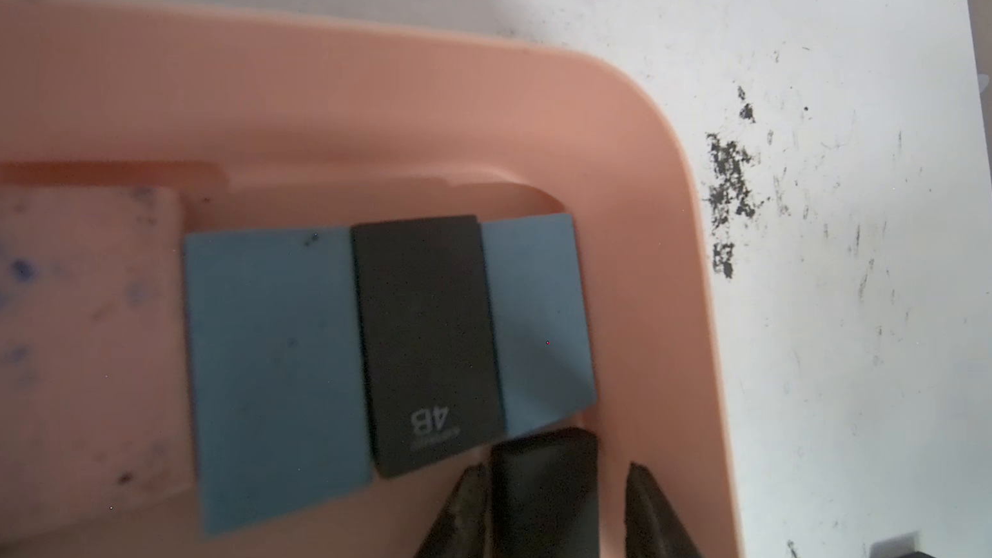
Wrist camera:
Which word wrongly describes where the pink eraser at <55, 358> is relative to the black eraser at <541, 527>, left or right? right
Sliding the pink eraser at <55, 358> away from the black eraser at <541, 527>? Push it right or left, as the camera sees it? left
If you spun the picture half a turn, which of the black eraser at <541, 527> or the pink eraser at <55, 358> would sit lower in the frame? the pink eraser
